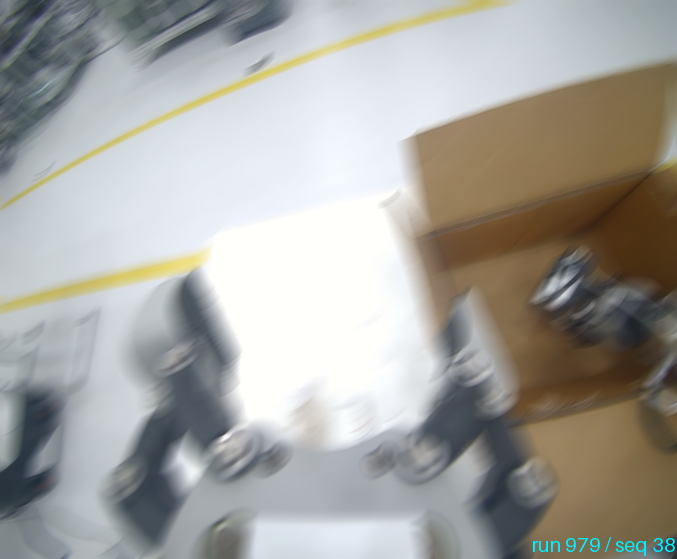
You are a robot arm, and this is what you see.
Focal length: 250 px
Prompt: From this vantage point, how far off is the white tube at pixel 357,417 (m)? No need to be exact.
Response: approx. 0.4 m

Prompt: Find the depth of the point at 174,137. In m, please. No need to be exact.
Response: approx. 1.9 m

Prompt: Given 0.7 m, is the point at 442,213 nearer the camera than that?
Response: yes

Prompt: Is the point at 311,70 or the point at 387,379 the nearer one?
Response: the point at 387,379

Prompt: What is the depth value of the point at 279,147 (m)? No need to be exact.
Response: approx. 1.5 m

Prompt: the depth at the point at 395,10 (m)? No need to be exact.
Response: approx. 1.7 m

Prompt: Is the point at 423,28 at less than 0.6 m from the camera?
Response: no

